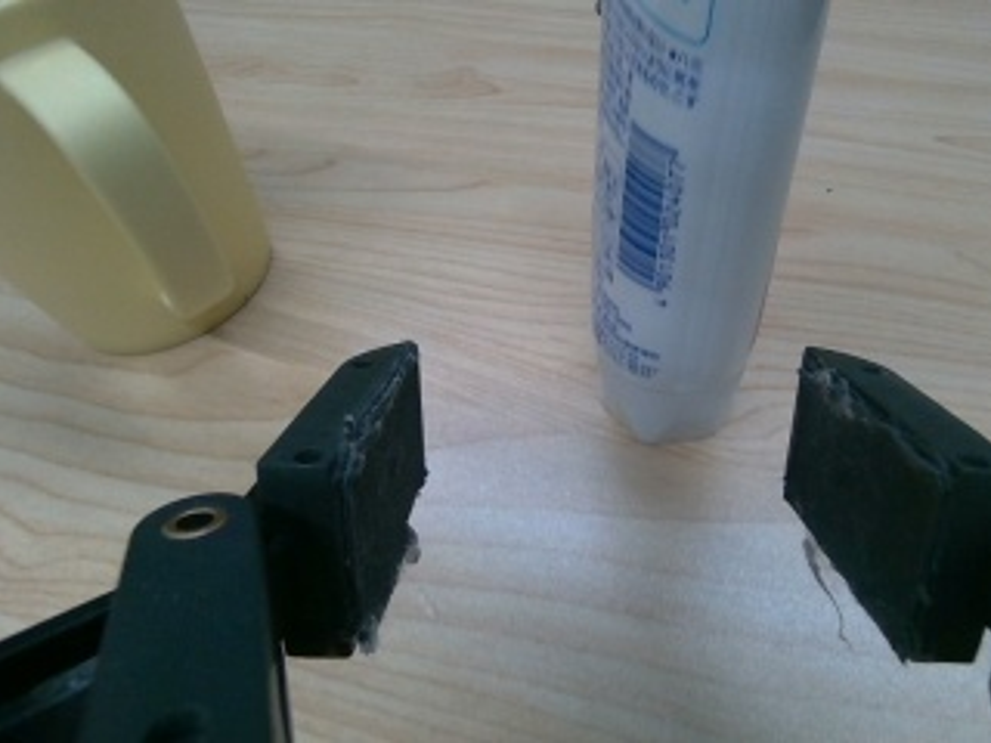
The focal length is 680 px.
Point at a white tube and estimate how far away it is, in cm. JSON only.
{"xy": [707, 60], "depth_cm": 9.8}
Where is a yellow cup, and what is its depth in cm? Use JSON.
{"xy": [60, 134], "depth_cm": 12.8}
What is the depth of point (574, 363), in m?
0.19
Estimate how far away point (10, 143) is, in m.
0.14
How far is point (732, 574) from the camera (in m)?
0.15
